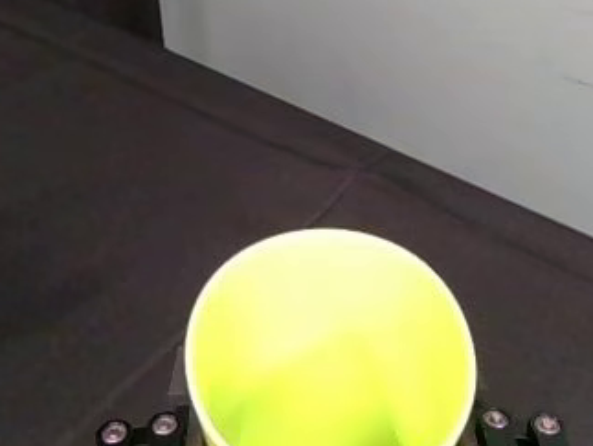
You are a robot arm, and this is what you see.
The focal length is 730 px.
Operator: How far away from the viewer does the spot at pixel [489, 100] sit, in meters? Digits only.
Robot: 0.717
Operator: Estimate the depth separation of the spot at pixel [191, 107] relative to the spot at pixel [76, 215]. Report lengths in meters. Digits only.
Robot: 0.090
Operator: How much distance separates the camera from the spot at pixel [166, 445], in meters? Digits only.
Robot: 0.156
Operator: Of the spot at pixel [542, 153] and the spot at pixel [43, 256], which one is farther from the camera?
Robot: spot at pixel [542, 153]
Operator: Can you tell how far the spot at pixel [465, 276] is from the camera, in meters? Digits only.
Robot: 0.397
